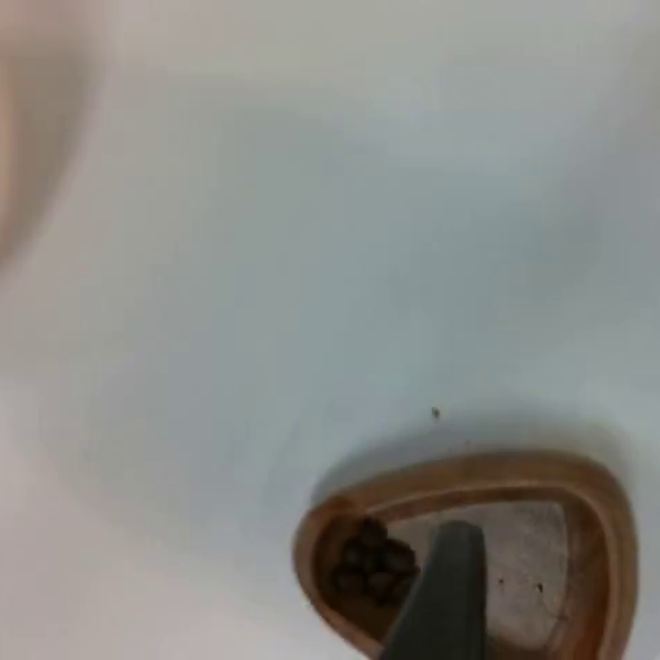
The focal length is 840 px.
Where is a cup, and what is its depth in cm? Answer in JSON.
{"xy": [597, 523], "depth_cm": 22.7}
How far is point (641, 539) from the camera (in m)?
0.248
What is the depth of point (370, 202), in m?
0.253
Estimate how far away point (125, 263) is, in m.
0.261
